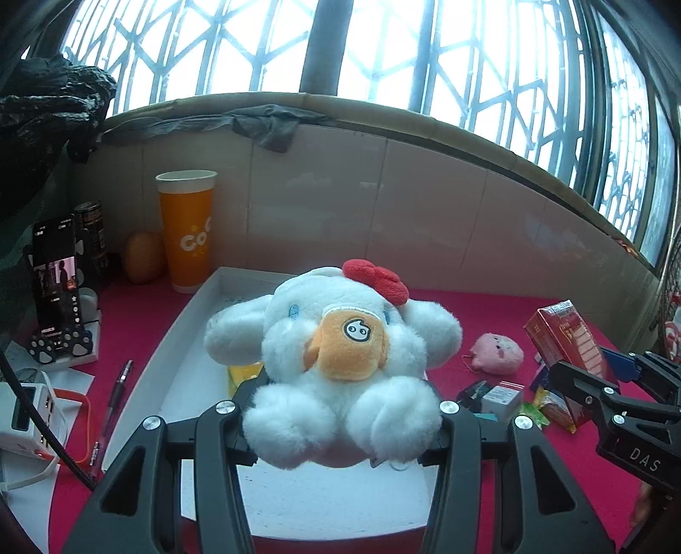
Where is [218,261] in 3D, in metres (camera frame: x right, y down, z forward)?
(-0.200, -0.046, 0.407)

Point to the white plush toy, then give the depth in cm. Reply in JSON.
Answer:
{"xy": [336, 341], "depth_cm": 8.0}

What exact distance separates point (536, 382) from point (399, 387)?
332 mm

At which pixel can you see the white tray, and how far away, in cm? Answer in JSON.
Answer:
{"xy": [178, 341], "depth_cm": 23.5}

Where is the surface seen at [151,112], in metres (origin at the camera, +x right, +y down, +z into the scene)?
(-0.302, -0.287, 0.271)

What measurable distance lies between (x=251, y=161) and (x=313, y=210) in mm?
121

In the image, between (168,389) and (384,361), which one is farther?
(168,389)

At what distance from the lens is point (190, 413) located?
0.191 metres

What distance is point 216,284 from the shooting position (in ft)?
1.086

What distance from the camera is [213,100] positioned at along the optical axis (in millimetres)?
292

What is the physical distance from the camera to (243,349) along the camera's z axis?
112mm

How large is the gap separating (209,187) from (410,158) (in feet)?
0.966

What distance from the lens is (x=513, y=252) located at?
465 millimetres

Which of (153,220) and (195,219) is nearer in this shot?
(195,219)

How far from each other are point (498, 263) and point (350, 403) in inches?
20.78

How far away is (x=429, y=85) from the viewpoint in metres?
0.460

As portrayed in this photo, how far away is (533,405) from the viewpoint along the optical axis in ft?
0.782

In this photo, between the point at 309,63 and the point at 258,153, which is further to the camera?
the point at 309,63

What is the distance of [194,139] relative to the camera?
30.4 cm

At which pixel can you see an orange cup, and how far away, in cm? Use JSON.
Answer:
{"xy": [187, 230], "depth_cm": 29.0}
